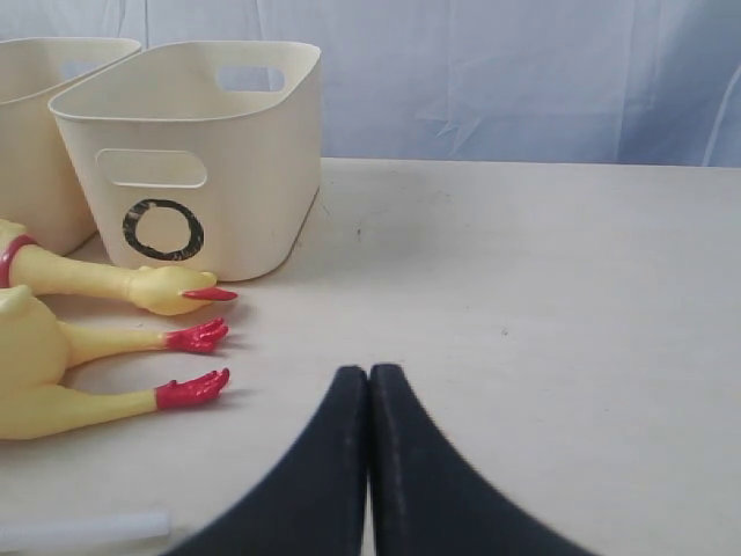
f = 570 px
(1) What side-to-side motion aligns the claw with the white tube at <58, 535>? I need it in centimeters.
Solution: left by 14.8 centimeters
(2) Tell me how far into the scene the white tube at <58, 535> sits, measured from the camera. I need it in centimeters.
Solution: 27.8 centimeters
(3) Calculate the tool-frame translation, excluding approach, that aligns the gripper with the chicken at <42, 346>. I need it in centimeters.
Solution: left by 19.5 centimeters; down by 10.3 centimeters
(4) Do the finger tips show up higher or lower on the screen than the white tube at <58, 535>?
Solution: higher
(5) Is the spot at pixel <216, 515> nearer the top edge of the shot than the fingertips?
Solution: no
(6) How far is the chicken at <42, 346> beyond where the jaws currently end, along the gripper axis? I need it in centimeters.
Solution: 20.8 centimeters
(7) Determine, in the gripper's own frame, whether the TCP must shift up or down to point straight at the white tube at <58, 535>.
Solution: down
